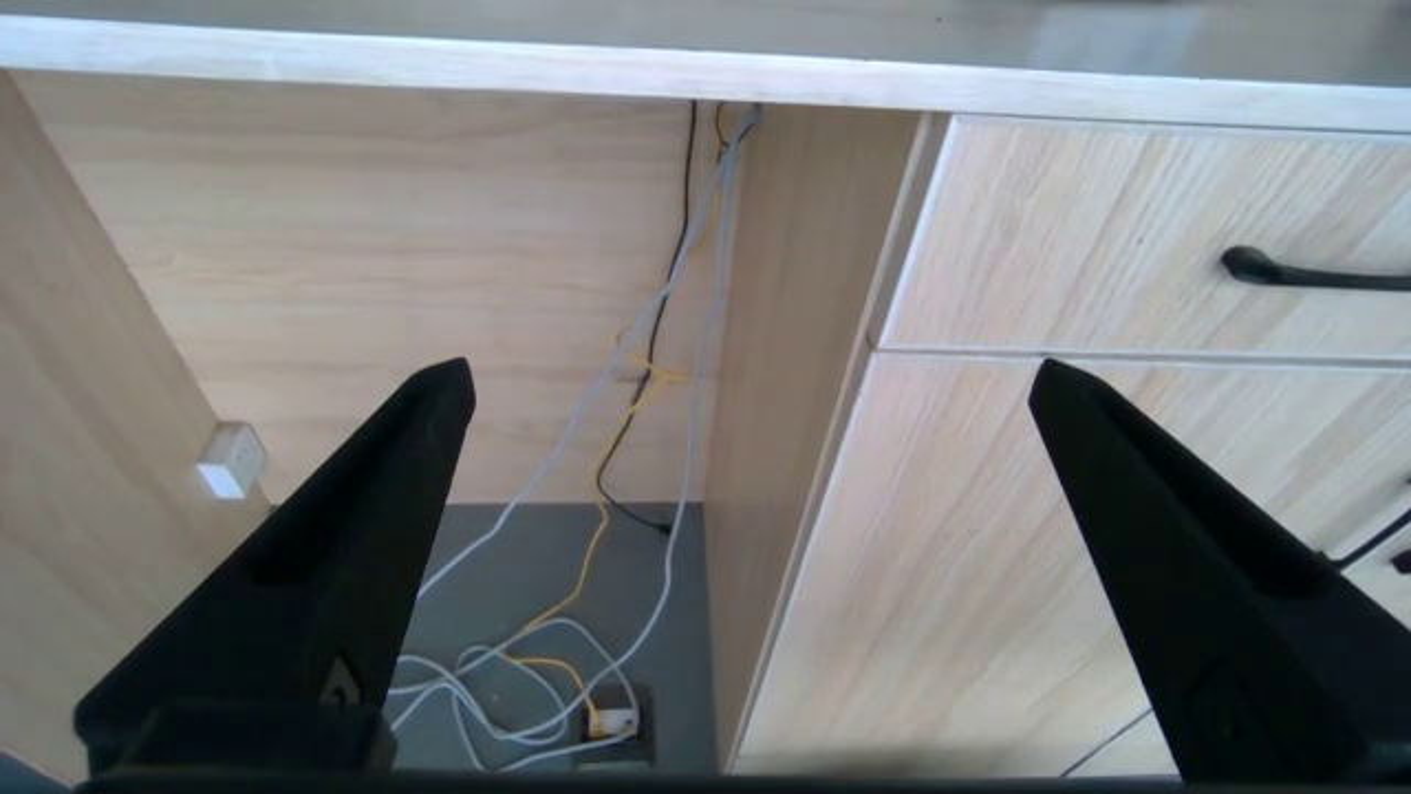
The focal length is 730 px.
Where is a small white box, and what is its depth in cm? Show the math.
Location: (232, 459)
Edges: (216, 494), (251, 425)
Size in the image = sqrt((251 - 216)**2 + (494 - 425)**2) = 77 px
Actual size ~ 11.3 cm
Depth = focal length * actual size / size in the image = 730 * 11.3 / 77 = 107.1 cm
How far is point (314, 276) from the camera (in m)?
0.933
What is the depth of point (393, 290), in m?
0.954
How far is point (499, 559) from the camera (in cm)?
122.1
